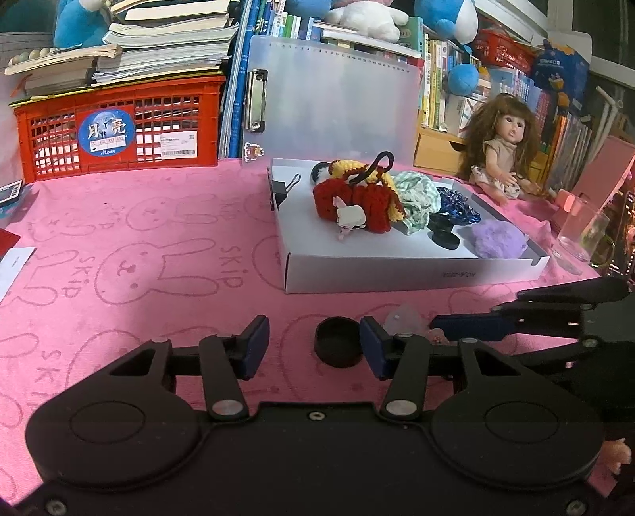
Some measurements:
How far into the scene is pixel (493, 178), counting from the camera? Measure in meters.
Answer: I'd say 0.505 meters.
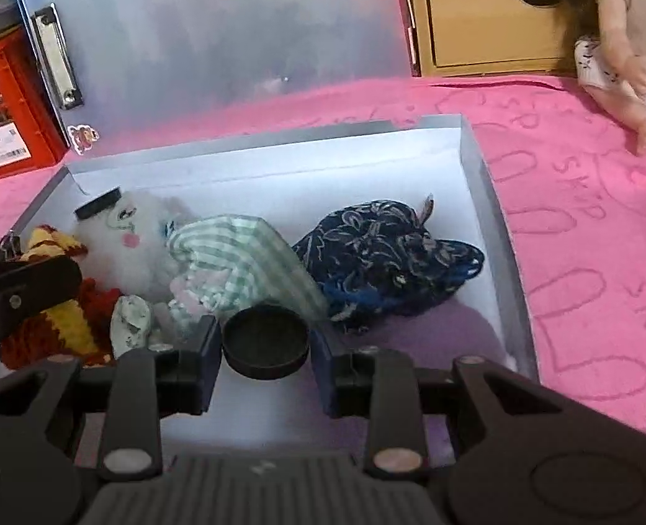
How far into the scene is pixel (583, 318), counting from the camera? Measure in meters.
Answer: I'd say 0.196 meters.
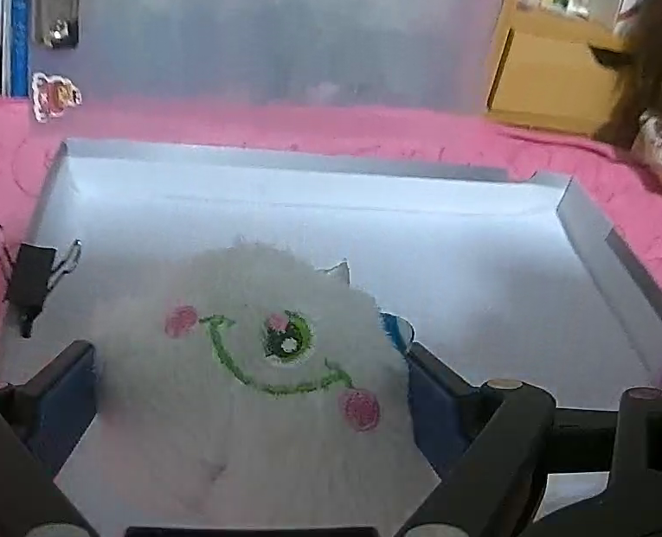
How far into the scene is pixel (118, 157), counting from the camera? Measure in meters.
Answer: I'd say 0.313 meters.
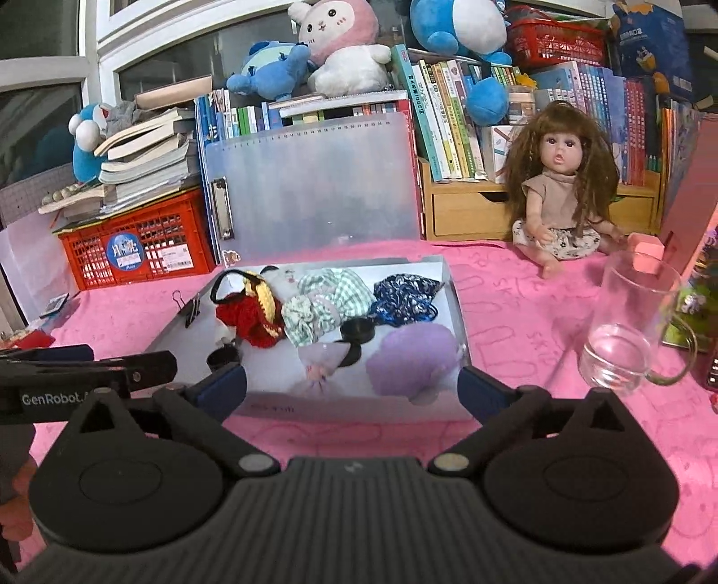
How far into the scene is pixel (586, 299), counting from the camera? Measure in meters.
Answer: I'd say 0.327 meters.
